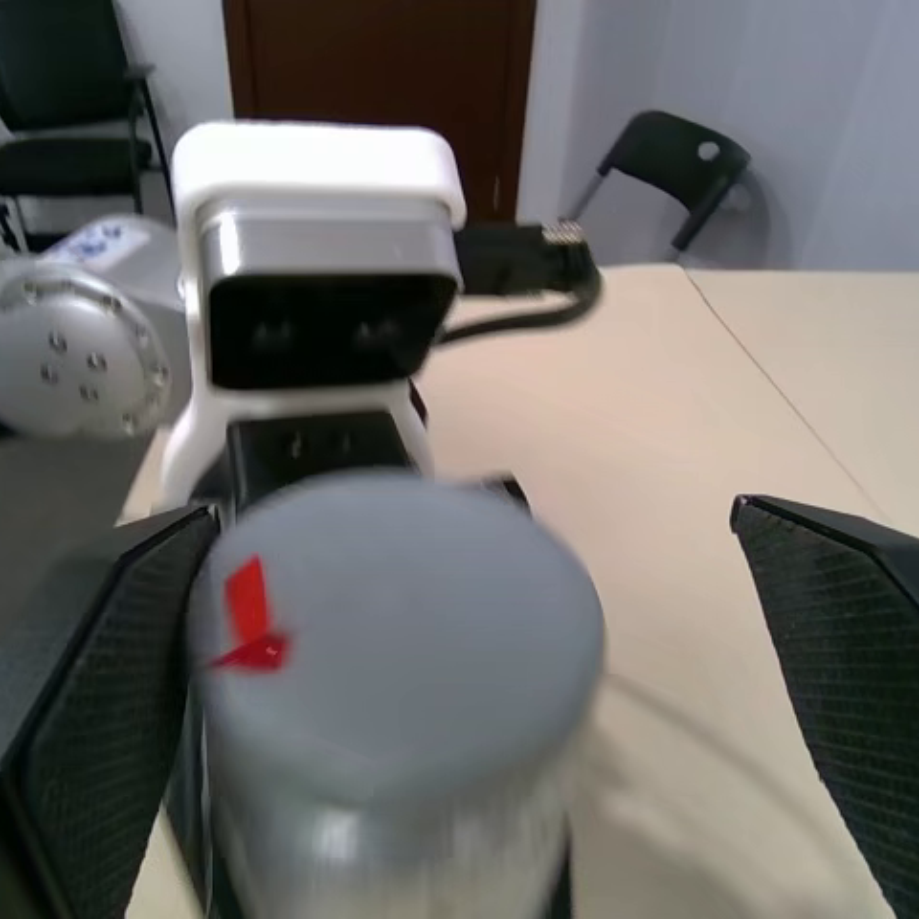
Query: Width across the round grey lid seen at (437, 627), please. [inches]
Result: 1.8 inches
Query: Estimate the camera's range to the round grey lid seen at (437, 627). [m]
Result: 0.078 metres
